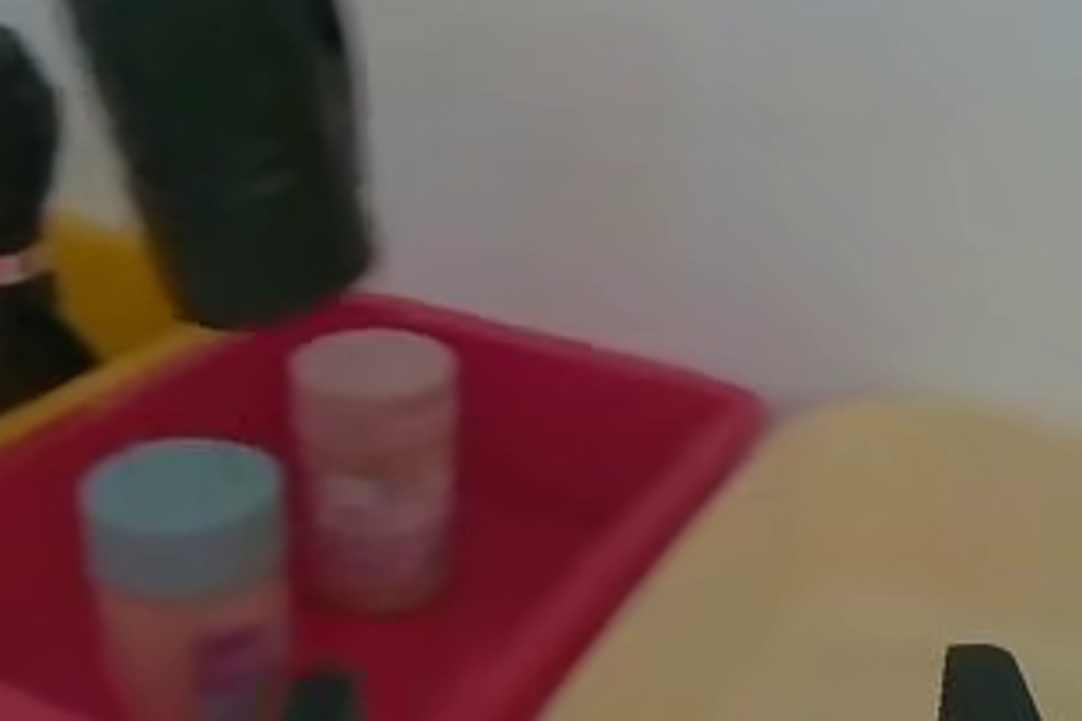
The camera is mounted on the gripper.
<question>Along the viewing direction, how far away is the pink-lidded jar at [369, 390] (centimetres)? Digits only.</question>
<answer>40.4</answer>
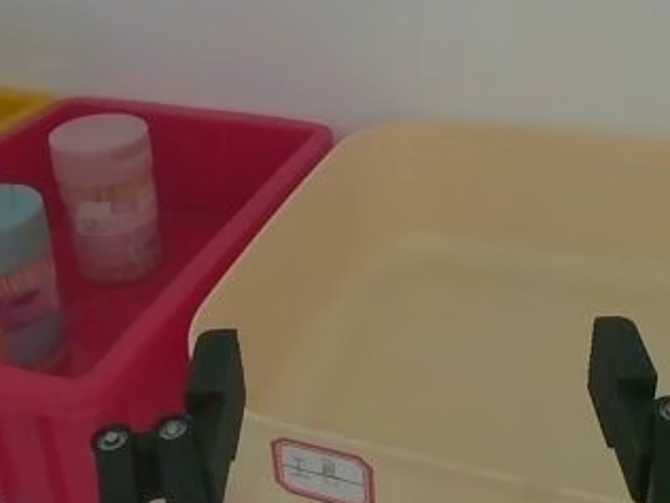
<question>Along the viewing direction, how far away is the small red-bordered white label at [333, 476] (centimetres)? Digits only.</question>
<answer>24.1</answer>
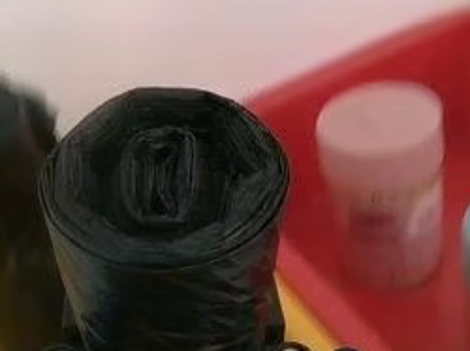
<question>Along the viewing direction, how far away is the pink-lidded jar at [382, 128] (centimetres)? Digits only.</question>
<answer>30.5</answer>
